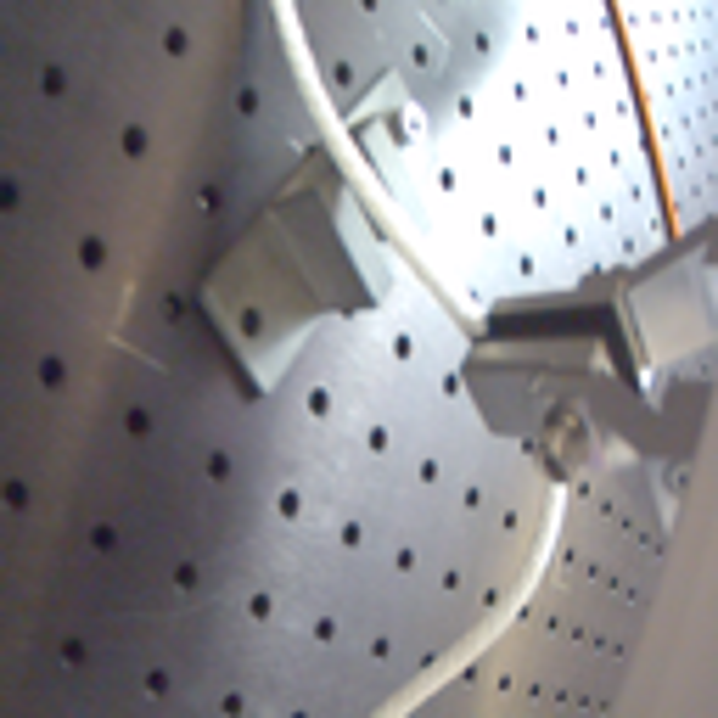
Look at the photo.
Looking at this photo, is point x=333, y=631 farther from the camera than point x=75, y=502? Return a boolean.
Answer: True
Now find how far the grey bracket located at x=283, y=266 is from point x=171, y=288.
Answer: Around 3.2 cm
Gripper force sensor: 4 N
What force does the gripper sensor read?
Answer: 4 N
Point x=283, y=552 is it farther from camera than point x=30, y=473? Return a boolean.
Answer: True
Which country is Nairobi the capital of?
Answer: Kenya
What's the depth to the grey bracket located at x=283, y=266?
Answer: Around 16.5 cm
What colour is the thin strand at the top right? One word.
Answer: Orange
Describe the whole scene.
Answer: A metal surface covered in rows of small dark holes fills most of the view, with bright light reflecting off the upper right. Grey metal pieces sit on it, and pale cables run past and behind them. A thin orange strand is visible near the top right.
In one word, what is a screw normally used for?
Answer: Fastening
